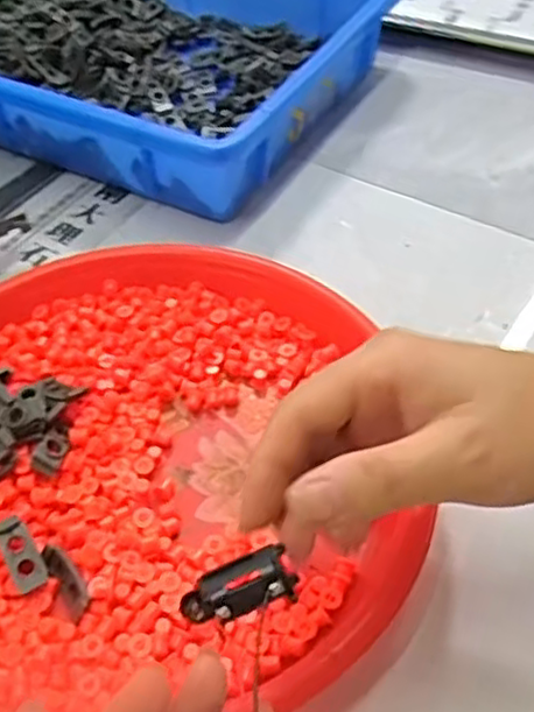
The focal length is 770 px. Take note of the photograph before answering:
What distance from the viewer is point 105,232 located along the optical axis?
18.79 inches

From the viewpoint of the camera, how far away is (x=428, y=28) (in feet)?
1.987

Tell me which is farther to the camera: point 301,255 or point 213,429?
point 301,255

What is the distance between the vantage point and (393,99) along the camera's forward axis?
0.568 m

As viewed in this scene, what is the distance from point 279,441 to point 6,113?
0.364 m

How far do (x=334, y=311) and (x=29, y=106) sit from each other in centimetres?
24.5

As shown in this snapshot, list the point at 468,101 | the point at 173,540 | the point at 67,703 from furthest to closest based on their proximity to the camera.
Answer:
the point at 468,101 > the point at 173,540 > the point at 67,703

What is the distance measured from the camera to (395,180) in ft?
1.662

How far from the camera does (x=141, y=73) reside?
22.36 inches

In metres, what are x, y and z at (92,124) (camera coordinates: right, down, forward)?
(-0.105, -0.139, 0.462)

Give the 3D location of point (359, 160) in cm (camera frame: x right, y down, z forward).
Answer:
(6.0, -12.8, 51.9)

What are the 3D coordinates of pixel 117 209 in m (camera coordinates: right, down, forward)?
(-0.096, -0.094, 0.493)

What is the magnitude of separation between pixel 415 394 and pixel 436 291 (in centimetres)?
21.3

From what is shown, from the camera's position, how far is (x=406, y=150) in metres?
0.524

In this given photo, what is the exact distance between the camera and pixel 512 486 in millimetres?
229

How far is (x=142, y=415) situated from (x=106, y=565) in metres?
0.080

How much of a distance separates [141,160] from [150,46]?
0.186 metres

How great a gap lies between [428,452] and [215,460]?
0.505 ft

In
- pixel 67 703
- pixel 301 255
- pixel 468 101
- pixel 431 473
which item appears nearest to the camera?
pixel 431 473

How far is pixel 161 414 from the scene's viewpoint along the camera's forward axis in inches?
14.51

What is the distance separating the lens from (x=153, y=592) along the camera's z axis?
0.304 metres

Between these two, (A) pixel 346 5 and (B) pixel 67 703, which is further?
(A) pixel 346 5

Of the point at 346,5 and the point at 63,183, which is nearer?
the point at 63,183
